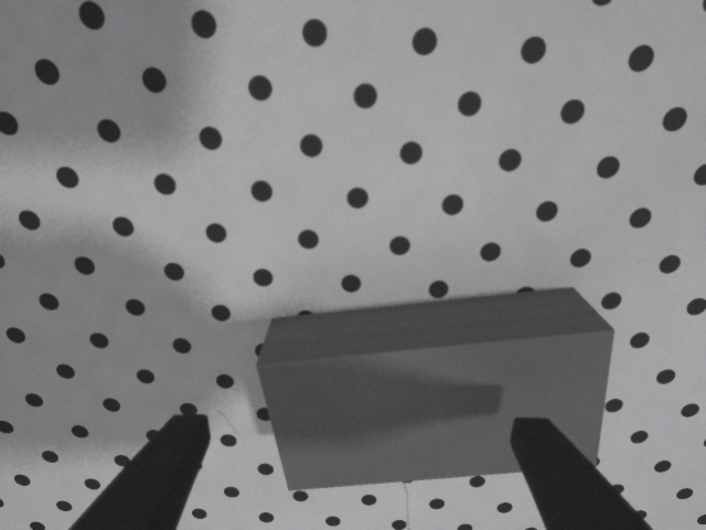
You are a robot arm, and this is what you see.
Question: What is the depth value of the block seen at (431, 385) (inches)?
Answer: about 3.9 in

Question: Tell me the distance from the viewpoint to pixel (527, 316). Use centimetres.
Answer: about 10.0 cm

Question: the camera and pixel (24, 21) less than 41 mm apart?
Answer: no

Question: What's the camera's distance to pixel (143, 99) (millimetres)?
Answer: about 93 mm

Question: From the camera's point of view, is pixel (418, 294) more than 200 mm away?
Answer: no

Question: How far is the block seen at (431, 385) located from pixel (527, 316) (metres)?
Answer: about 0.027 m

